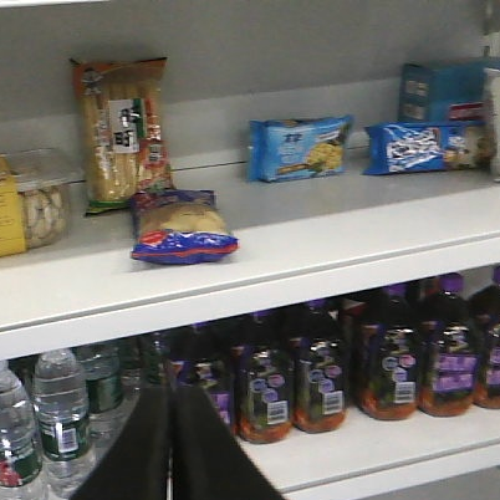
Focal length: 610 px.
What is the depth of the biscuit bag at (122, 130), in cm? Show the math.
Real span ≈ 19.2 cm
Edges: (118, 62), (127, 206)
Apparent span = √((127 − 118)² + (206 − 62)²) = 144 px
Distance = focal length × real span / apparent span = 610 × 19.2 / 144 = 81.3 cm
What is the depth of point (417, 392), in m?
0.802
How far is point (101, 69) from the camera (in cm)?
82.1
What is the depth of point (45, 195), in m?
0.702
